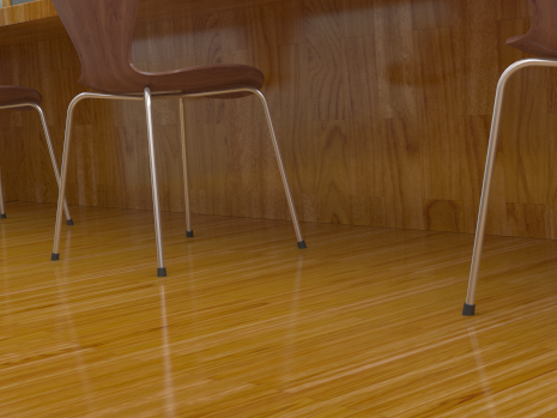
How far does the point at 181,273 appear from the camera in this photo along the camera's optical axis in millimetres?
2047

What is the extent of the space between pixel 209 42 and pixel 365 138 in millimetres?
647

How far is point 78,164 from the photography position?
3538 millimetres

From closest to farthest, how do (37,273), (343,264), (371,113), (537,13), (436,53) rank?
(537,13)
(343,264)
(37,273)
(436,53)
(371,113)

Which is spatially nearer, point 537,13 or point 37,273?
point 537,13

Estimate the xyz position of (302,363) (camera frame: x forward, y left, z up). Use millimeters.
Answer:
(1317, -30, -189)

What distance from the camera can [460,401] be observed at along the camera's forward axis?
43.9 inches

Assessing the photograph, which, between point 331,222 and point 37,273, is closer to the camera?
point 37,273

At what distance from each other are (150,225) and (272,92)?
0.49 metres

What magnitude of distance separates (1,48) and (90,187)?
0.71m

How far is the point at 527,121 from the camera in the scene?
2152mm

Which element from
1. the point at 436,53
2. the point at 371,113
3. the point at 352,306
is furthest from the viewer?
the point at 371,113

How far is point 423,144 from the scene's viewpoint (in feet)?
7.79

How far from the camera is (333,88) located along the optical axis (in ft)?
8.44

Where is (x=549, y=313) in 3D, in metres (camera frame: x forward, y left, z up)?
(1.49, -0.38, -0.15)

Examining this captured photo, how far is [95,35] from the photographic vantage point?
2.15 metres

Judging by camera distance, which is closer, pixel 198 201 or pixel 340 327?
pixel 340 327

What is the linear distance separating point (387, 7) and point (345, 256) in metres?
0.64

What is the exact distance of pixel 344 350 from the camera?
1368 millimetres

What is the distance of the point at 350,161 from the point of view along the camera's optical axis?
2559 millimetres

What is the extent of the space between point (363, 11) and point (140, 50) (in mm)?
945

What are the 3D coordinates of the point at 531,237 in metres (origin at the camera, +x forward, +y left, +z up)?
(2.18, -0.52, -0.06)

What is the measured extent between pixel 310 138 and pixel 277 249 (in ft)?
1.56
